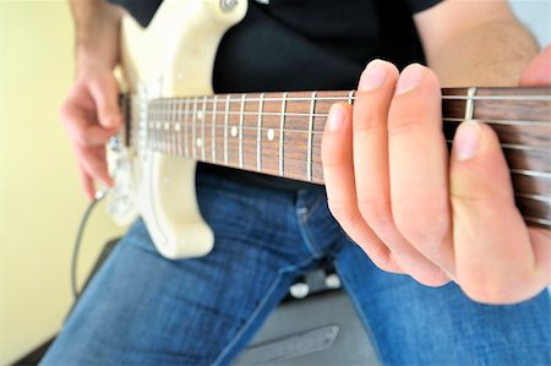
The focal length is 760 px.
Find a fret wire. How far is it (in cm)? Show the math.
Position in the image: (310, 137)
Opposite edges: (309, 180), (312, 92)
Span in the image = √((312 - 309)² + (180 - 92)²) = 88 px
Physical span ≈ 4.8 cm
Depth = focal length × physical span / span in the image = 760 × 4.8 / 88 = 41.5 cm
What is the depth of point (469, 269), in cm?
35.4
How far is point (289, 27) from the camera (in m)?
0.606
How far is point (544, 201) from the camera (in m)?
0.337
